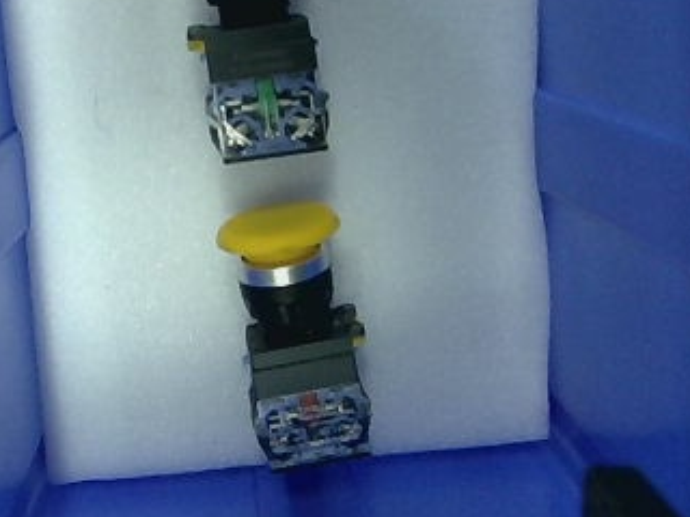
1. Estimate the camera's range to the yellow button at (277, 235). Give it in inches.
11.8 inches
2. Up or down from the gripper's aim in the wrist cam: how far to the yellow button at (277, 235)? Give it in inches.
up: 0.3 inches
